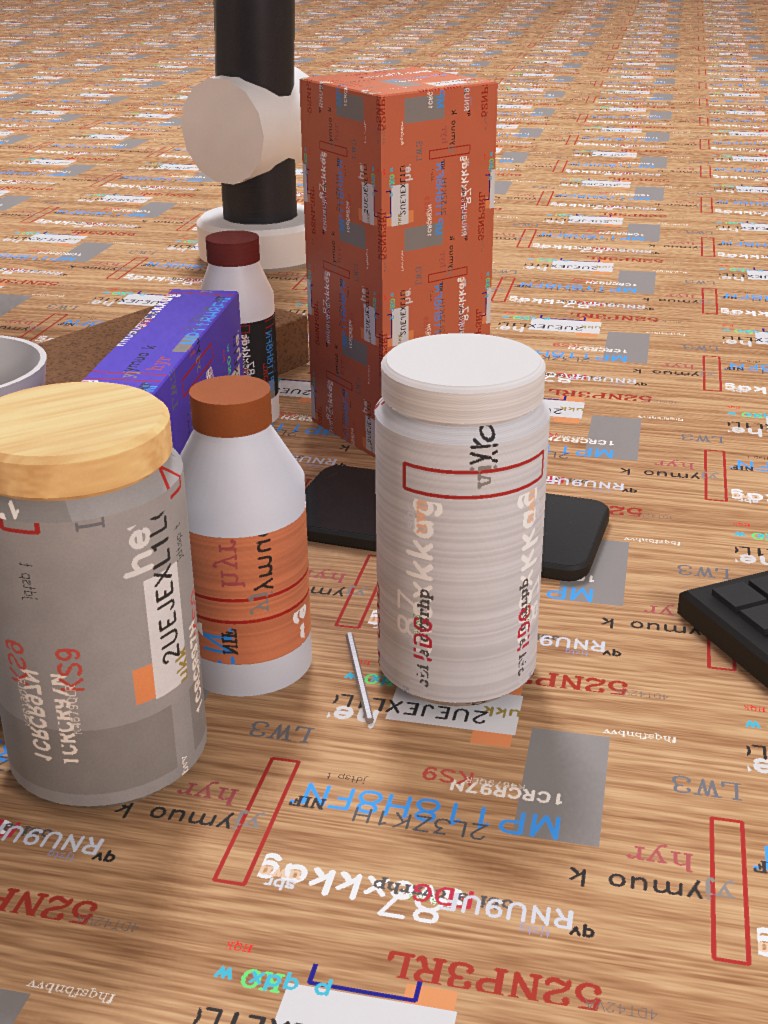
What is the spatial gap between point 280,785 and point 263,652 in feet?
0.198

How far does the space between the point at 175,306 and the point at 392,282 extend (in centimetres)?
11.3

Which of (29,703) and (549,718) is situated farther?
(549,718)

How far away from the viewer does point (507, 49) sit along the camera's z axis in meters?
2.319

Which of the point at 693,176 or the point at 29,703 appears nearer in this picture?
the point at 29,703

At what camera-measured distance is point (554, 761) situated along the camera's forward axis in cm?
45.6

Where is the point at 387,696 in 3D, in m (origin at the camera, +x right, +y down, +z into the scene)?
(0.001, 0.073, 0.493)

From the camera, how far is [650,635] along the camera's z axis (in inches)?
20.90

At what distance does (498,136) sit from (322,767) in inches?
48.78

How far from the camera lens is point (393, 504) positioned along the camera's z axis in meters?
0.454

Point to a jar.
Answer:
[460, 515]

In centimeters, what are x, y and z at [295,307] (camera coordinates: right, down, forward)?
(-6.7, -15.4, 94.0)

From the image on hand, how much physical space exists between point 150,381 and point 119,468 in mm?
177

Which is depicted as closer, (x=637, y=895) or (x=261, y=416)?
(x=637, y=895)

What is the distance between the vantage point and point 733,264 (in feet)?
3.389

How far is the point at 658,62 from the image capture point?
84.33 inches

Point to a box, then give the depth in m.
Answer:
(392, 225), 0.631 m

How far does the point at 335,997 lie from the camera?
36.1 cm

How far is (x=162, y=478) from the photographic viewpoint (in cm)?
39.9
